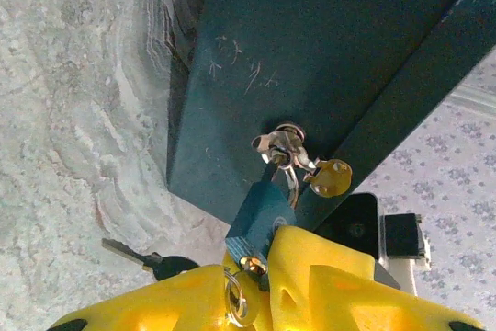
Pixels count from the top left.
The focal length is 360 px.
I need the 3D location of the padlock in the camera's coordinate frame (x right, y down, z forward). What is it in inches?
=> (0.0, 0.7, 3.9)
Report the 3D vector pointing from the gripper's fingertips to the brass tag. Axes: x right, y down, z forward. Units: inches.
=> (1.0, -1.0, 1.3)
Position of the hasp w.r.t. the fingertips, camera axes x right, y down, z forward, in inches.
=> (0.3, -1.5, 1.2)
